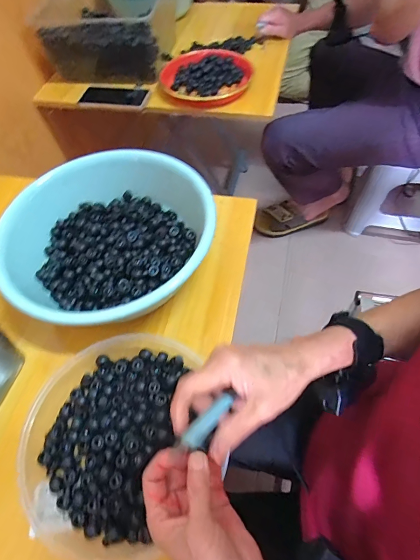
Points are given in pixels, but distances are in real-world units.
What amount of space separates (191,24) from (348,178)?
75.3 centimetres

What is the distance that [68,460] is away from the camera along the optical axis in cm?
39.3

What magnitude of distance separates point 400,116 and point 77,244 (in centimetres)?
80.0

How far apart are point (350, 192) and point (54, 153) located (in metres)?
0.981

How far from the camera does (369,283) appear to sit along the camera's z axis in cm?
118.5

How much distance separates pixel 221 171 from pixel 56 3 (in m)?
0.750

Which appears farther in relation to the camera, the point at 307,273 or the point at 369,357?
the point at 307,273

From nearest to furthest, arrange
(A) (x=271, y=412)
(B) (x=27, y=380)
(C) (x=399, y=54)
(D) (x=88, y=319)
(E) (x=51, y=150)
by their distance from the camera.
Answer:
1. (A) (x=271, y=412)
2. (D) (x=88, y=319)
3. (B) (x=27, y=380)
4. (E) (x=51, y=150)
5. (C) (x=399, y=54)

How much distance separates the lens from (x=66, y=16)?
2.942ft

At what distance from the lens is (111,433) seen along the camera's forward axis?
0.392 m

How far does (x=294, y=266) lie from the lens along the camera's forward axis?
4.019 ft

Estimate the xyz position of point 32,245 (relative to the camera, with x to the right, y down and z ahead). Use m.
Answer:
(-0.272, -0.053, 0.522)

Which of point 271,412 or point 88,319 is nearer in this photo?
point 271,412

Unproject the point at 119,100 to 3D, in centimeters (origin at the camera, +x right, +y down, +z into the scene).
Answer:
(-21.5, -42.6, 81.0)

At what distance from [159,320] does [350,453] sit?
1.148 feet

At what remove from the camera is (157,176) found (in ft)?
1.824

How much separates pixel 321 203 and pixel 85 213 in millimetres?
823

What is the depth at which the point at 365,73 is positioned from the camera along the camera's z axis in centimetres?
111.4

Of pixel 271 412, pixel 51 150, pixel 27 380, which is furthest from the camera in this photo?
pixel 51 150

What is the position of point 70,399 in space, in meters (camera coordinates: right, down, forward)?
(-0.177, 0.152, 0.433)

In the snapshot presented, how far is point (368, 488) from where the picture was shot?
0.924ft

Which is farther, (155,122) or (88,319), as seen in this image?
(155,122)

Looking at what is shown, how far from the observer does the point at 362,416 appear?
12.56 inches
